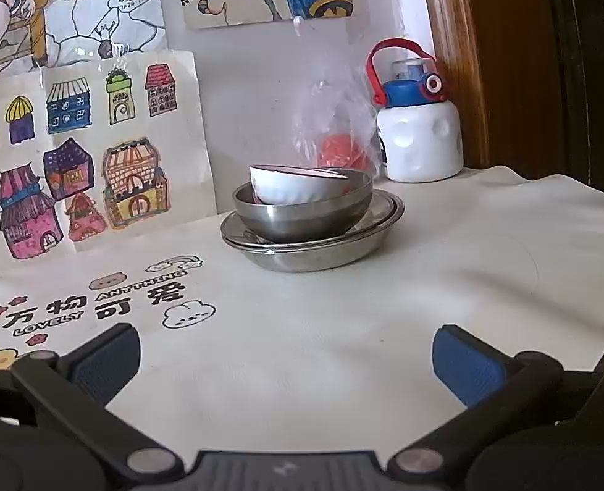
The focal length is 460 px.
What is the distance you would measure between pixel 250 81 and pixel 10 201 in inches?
13.54

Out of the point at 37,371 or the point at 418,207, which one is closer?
the point at 37,371

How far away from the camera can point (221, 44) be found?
542 millimetres

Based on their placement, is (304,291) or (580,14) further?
(580,14)

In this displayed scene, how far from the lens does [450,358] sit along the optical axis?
0.116 meters

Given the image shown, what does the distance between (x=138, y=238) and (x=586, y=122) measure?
725 mm

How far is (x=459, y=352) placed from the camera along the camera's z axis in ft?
0.361

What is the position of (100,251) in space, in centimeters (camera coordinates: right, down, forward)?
(-24.0, 1.0, 51.2)

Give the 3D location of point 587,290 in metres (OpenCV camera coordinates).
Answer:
(0.193, 0.033, 0.265)

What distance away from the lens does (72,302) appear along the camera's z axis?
384 mm

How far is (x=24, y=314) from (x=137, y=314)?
128 millimetres

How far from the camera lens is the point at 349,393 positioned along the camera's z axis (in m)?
0.228

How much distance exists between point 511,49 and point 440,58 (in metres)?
0.111

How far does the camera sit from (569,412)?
7.6 centimetres

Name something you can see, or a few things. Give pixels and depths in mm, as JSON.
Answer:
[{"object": "steel bowl", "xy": [302, 214], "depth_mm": 364}, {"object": "table", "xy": [466, 283], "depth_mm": 311}, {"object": "white ceramic bowl", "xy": [289, 184], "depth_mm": 373}]

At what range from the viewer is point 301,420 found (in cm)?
21.5

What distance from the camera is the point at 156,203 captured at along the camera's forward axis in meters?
0.553

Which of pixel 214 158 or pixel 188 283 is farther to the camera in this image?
pixel 214 158
